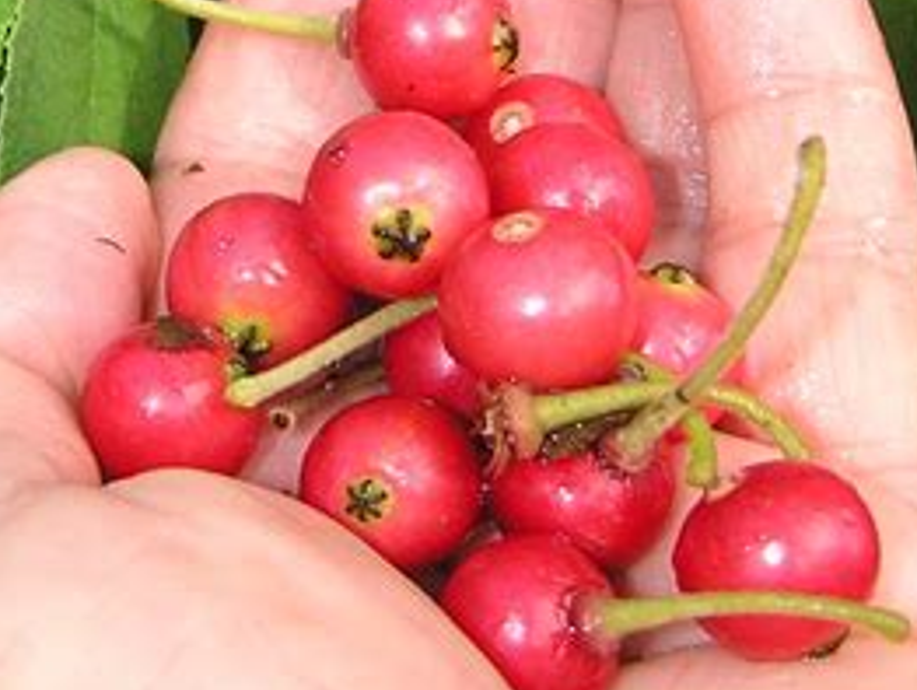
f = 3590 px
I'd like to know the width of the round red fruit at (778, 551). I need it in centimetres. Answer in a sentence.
To fit around the round red fruit at (778, 551), the fingers should spread 1.4 centimetres.
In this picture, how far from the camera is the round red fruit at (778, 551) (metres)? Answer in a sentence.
The distance between the lens and the round red fruit at (778, 551) is 0.264 metres.
